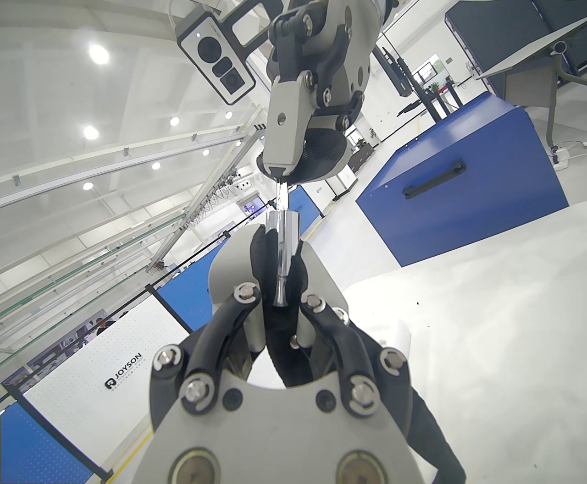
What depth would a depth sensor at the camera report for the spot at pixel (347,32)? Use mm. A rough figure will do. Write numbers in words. one hundred six millimetres
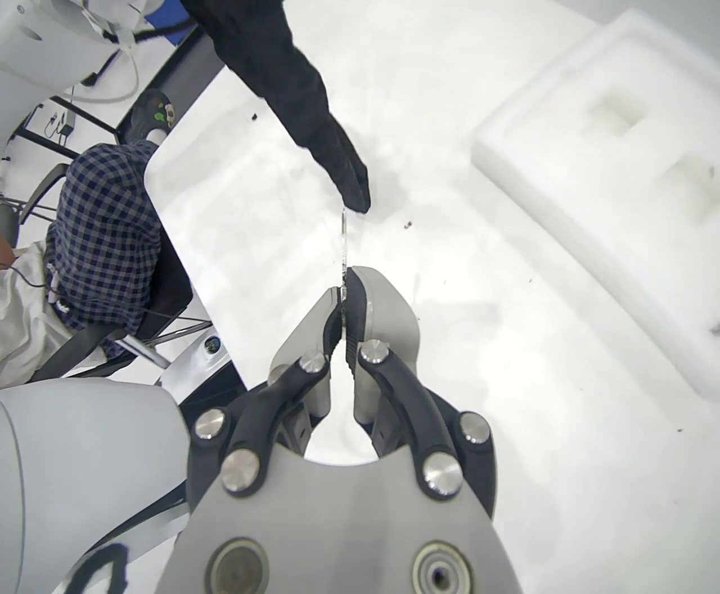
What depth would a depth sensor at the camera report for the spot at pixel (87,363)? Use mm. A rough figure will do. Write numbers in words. six hundred thirty-five millimetres
